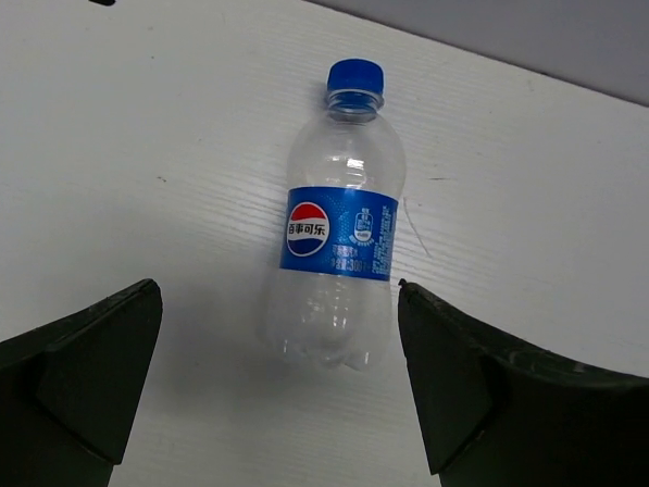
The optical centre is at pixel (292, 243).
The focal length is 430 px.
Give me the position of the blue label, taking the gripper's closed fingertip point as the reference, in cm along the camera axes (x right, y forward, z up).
(2.7, 4.6, 2.3)
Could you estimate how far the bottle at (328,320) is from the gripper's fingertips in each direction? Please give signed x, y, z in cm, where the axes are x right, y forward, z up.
(2.2, 4.9, -1.9)
